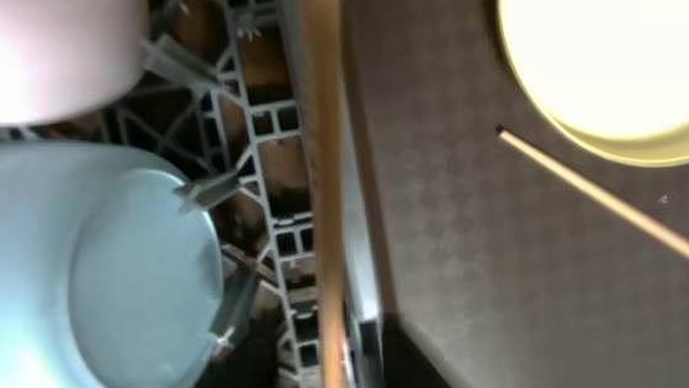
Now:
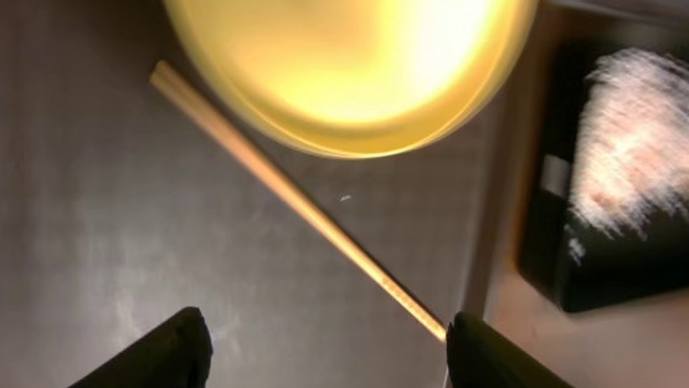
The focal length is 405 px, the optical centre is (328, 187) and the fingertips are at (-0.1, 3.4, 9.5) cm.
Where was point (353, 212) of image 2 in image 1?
[673, 209]
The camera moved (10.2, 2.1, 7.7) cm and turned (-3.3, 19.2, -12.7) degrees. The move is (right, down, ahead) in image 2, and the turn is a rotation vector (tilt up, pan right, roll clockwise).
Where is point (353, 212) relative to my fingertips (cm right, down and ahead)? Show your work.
Match in image 1: (673, 209)
Lens distortion: small
Corrected for the turn = (673, 209) rotated by (3.3, -19.2, 12.7) degrees = (477, 232)
Shift in x = 477 - 353 = 124 px
Pixels from centre = 477 - 328 = 149 px
Depth = (focal length · move right - pixels from centre · move ahead) / shift = (405 · 10.2 - 149 · 7.7) / 124 = (4131 - 1147.3) / 124 = 2983.7 / 124 = 24.1 cm
Right of the camera = (x - centre x) · depth / focal length = (353 - 328) · 24.1 / 405 = 1.5 cm
Down from the camera = (y - centre y) · depth / focal length = (212 - 187) · 24.1 / 405 = 1.5 cm
Offset = (right, down, depth) - fingertips = (1.5, 1.5, 24.1) - (-0.1, 3.4, 9.5) = (1.6, -1.9, 14.6) cm
Between the fingers? no
